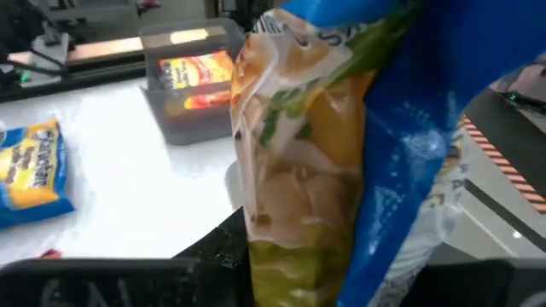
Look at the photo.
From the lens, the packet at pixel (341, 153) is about 0.055 m away.
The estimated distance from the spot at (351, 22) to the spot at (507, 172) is 1.857 m.
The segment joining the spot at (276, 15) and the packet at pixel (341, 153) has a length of 0.033 m.
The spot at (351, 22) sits 0.052 m from the camera.
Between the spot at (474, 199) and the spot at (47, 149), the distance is 1.614 m.
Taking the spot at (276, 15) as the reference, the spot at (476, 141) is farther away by 1.571 m.
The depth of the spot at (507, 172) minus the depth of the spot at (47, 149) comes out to 1.164 m.
